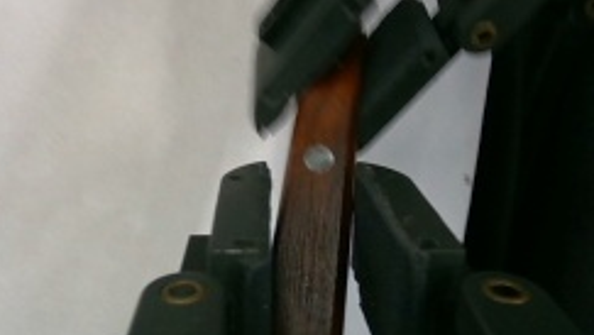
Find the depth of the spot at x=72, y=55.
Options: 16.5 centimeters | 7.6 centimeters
16.5 centimeters
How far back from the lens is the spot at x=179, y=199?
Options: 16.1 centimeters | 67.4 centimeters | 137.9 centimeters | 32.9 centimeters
16.1 centimeters
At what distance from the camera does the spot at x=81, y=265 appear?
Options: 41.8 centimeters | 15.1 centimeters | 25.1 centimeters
15.1 centimeters
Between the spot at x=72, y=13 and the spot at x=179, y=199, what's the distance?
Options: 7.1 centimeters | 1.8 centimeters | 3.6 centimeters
7.1 centimeters
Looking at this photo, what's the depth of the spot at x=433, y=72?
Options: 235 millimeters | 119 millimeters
119 millimeters
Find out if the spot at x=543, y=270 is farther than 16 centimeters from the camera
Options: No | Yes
Yes
